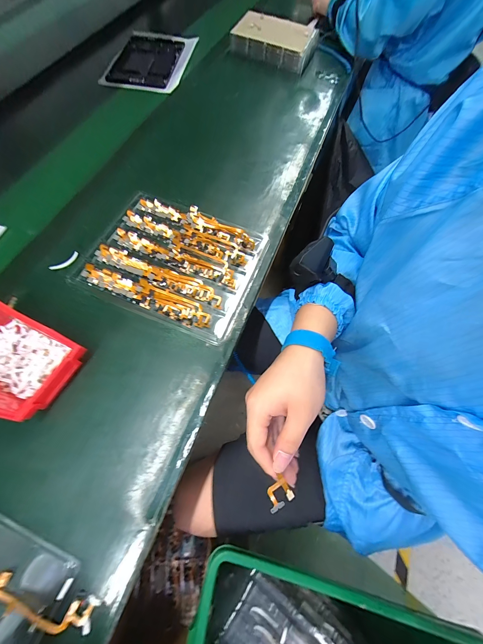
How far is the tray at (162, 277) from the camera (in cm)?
42.2
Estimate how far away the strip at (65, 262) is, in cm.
41.1
